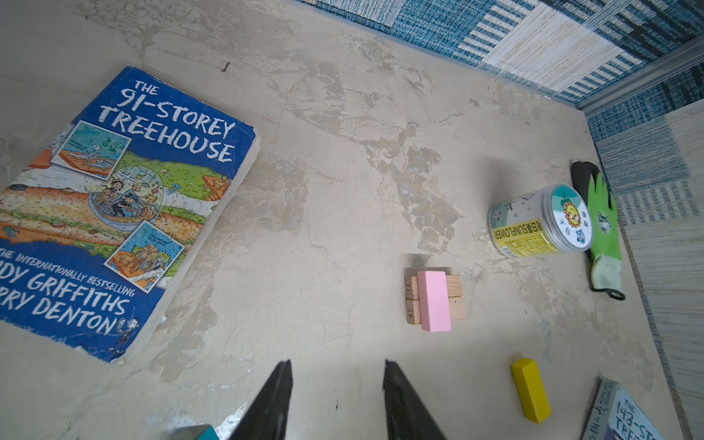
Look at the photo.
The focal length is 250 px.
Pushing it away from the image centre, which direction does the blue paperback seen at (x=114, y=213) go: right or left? Left.
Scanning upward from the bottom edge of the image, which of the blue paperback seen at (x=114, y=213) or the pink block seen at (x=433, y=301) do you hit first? The pink block.
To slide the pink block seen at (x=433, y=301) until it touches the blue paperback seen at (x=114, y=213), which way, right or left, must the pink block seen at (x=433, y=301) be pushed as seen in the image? Left.
